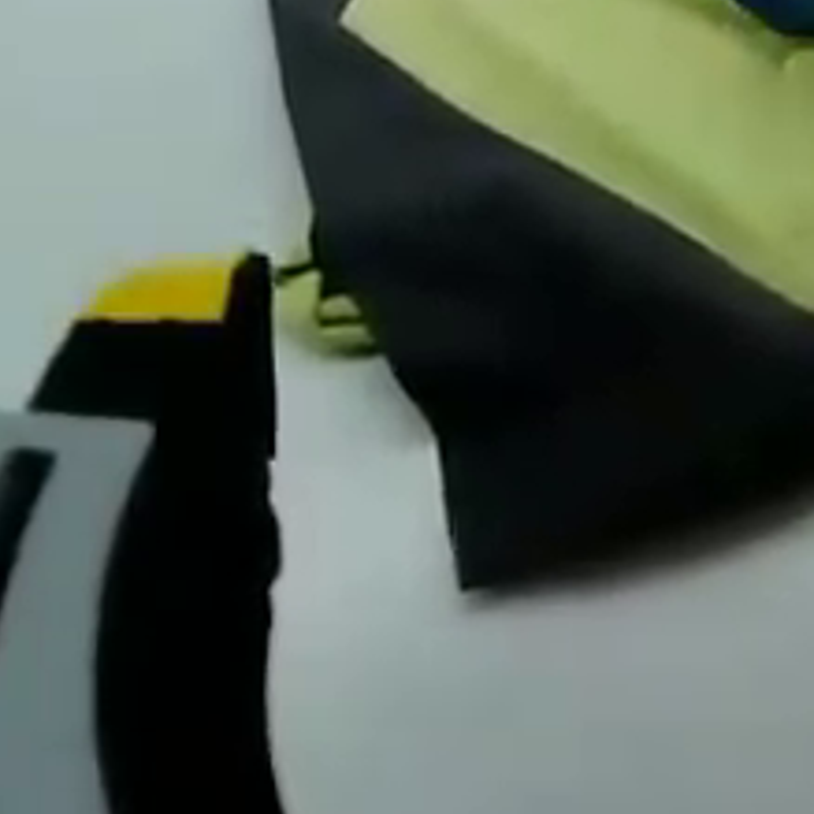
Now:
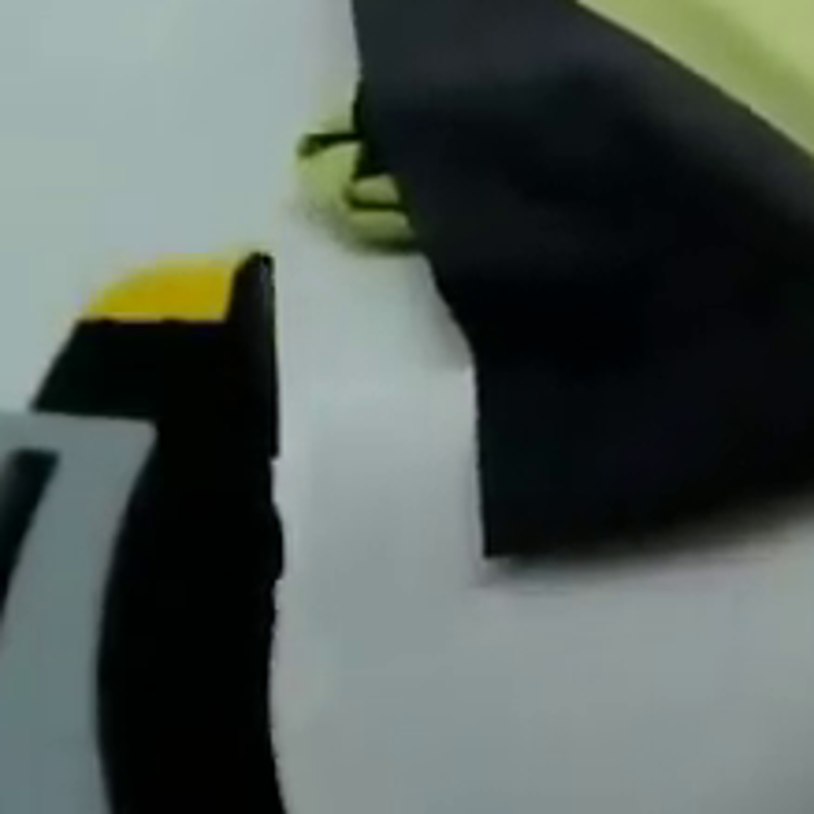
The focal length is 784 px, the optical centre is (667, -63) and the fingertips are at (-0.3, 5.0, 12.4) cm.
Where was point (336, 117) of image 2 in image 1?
[296, 248]
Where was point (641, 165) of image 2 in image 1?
[557, 265]
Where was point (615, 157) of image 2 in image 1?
[534, 260]
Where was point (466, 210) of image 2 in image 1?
[414, 314]
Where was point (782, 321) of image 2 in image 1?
[679, 381]
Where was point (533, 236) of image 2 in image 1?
[474, 329]
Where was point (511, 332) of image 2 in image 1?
[463, 411]
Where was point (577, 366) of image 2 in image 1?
[525, 430]
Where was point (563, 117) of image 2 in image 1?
[487, 230]
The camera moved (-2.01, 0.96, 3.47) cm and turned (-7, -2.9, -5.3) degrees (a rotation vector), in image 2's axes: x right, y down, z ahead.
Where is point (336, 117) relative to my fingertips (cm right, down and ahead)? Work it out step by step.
Match in image 1: (296, 248)
Lens distortion: too large to triangulate
Depth by eye ≈ 18.0 cm
Right of the camera ≈ -8.3 cm
Down from the camera ≈ 4.5 cm
Offset = (right, down, depth) - fingertips = (-8.3, 4.5, 18.0) - (-0.3, 5.0, 12.4) = (-8.0, -0.5, 5.6) cm
Would the fingertips close on that exact spot? no
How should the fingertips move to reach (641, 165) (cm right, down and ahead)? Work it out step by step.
Match in image 1: (557, 265)
Lens distortion: too large to triangulate
Depth by eye ≈ 16.7 cm
Right of the camera ≈ -0.6 cm
Down from the camera ≈ 5.0 cm
Offset = (right, down, depth) - fingertips = (-0.6, 5.0, 16.7) - (-0.3, 5.0, 12.4) = (-0.3, 0.0, 4.3) cm
Would the fingertips close on that exact spot? no
